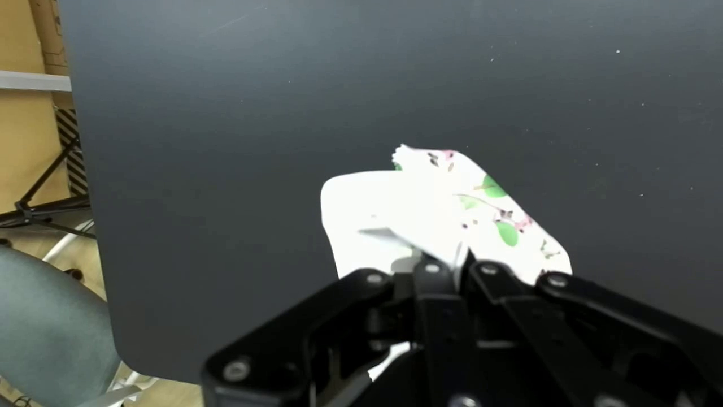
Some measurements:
1. What's the camera's distance to the bench at (215, 198)? A rough figure will do.
Roughly 58 cm
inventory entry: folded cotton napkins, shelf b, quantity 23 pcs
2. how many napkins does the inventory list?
it lists 23 pcs.
3. Give the depth of the point at (78, 315) relative to the camera. A rough figure will do.
Roughly 118 cm
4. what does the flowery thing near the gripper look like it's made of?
it looks like a soft fabric, though it could be something similar.
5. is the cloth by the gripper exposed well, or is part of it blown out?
part of it is blown out, with the white areas too bright to show much detail.
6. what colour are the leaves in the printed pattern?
the leaves are green.
7. Does the point at (352, 221) sit beyond the 38 cm mark from the camera?
Nope
